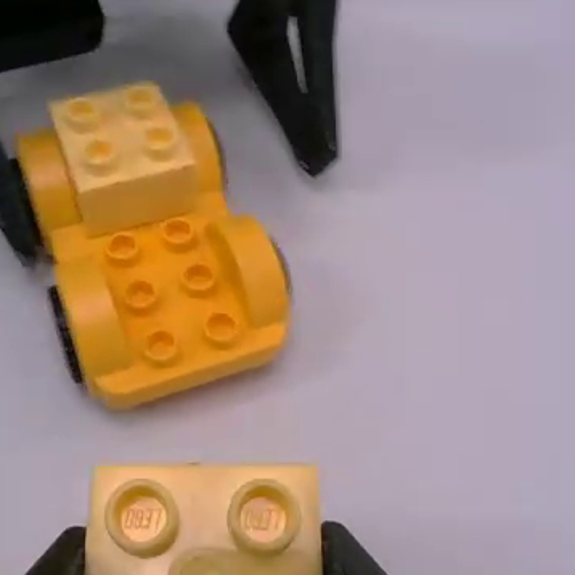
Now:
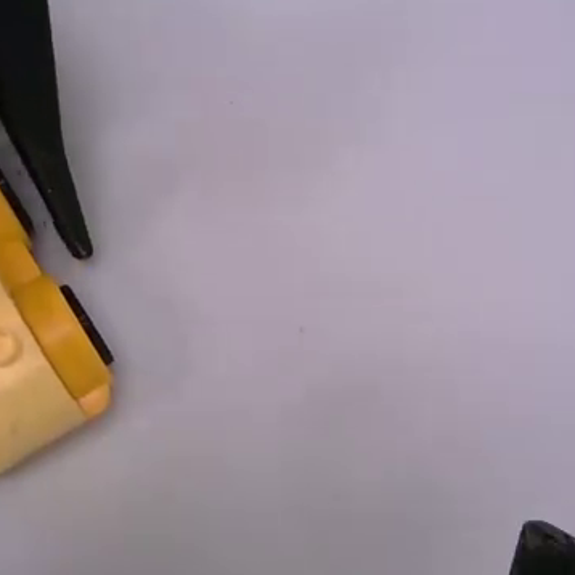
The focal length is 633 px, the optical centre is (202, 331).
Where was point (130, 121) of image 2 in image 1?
[406, 141]
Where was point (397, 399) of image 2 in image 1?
out of view
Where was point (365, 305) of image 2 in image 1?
out of view
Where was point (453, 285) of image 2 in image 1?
out of view
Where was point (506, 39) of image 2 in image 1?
out of view
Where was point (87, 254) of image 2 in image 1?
moved
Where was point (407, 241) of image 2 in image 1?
out of view
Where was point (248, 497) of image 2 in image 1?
[528, 484]
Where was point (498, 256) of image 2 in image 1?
out of view
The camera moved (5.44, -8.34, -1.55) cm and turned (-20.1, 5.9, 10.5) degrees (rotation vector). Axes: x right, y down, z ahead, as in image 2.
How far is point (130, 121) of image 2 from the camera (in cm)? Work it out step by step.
In image 1: (406, 141)
Lens distortion: small
Without the rotation = (406, 141) rotated by (20.1, -5.9, -10.5) degrees = (303, -169)
Disparity in y = -169 - 121 = -290 px
Pixels from centre = -169 - 331 = -500 px
Depth = (focal length * move down - pixels from centre * move ahead) / disparity = (633 * (-8.34) - (-500) * (-1.55)) / (-290) = (-5279.22 - 775) / (-290) = -6054.22 / (-290) = 20.9 cm
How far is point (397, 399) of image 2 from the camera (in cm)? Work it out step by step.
In image 1: out of view, so can't triangulate
Depth by eye ≈ 19.7 cm
